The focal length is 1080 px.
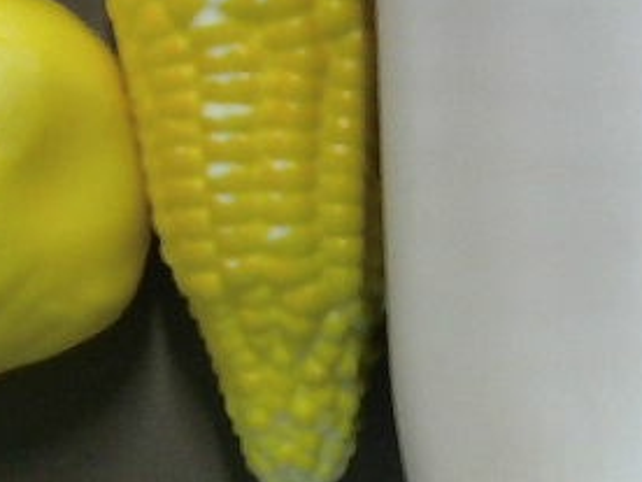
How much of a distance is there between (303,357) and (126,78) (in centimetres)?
4.6

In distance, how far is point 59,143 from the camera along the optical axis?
0.151 metres

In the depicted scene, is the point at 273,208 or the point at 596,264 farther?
the point at 273,208

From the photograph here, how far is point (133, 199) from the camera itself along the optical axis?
0.159 meters

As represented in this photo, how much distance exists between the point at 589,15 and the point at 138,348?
4.31 inches

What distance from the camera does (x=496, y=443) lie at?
116 millimetres

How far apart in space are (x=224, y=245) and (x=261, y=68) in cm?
2.4

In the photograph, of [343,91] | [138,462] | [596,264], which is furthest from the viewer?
[138,462]

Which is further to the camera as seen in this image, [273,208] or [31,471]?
[31,471]

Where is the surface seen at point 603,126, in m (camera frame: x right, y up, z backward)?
(0.030, 0.012, -0.113)

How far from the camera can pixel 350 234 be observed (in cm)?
14.5

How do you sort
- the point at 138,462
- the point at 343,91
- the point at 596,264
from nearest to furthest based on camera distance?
the point at 596,264 < the point at 343,91 < the point at 138,462

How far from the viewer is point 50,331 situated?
15.8 centimetres

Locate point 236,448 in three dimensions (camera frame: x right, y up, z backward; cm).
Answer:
(-1.5, -3.7, -19.2)

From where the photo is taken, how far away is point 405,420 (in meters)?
0.127

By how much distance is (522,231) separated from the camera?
0.115m

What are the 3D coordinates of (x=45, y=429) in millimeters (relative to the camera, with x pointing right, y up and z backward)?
(-49, -34, -198)

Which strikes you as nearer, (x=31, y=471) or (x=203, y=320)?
(x=203, y=320)

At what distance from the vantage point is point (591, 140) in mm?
113

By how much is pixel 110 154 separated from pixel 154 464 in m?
0.065

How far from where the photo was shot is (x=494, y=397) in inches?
4.56

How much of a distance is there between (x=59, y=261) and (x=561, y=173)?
0.239 ft

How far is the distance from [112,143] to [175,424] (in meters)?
0.060
